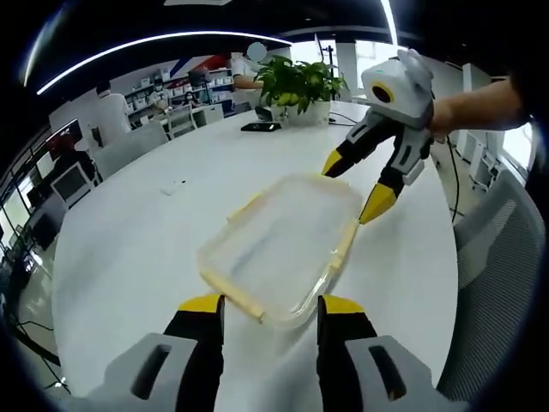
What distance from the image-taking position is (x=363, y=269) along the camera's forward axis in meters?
0.192

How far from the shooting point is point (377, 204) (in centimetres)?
15.7

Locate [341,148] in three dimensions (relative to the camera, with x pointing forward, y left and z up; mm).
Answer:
(211, -91, 82)

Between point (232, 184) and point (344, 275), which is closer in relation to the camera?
point (344, 275)

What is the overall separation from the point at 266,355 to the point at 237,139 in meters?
0.650

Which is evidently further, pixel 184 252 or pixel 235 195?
pixel 235 195

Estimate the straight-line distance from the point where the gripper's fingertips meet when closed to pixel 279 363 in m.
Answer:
0.090

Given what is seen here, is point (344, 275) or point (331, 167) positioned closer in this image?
point (344, 275)

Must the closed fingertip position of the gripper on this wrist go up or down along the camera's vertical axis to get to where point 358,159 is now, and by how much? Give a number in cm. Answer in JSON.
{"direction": "up", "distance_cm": 12.0}

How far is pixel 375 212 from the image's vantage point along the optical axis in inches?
6.30

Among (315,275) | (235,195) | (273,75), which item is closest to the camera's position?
(315,275)

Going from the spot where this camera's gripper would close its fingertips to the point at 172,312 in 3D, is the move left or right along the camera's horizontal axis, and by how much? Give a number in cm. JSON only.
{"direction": "left", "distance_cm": 11.4}

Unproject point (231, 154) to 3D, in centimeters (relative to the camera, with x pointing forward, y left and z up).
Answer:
(50.5, 11.8, 16.8)

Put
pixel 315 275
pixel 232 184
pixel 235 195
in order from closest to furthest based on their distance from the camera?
pixel 315 275 < pixel 235 195 < pixel 232 184

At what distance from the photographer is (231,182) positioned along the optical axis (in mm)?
376

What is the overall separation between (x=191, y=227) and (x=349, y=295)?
0.828 feet

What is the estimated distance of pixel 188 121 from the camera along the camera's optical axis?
2.591 meters

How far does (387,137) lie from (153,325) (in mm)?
374

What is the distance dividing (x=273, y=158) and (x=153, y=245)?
0.341 meters

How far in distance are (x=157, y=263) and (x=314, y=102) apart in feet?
2.413

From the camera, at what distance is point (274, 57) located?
0.584 m

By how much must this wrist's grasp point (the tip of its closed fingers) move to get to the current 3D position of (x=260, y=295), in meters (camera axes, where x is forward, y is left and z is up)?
(0.046, 0.009, -0.034)

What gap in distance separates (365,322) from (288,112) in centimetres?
78.1

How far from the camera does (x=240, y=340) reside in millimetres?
146

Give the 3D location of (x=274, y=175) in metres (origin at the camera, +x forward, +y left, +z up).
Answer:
(0.380, -0.007, 0.078)

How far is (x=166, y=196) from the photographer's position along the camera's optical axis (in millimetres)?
366

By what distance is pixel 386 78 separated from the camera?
11.0 centimetres
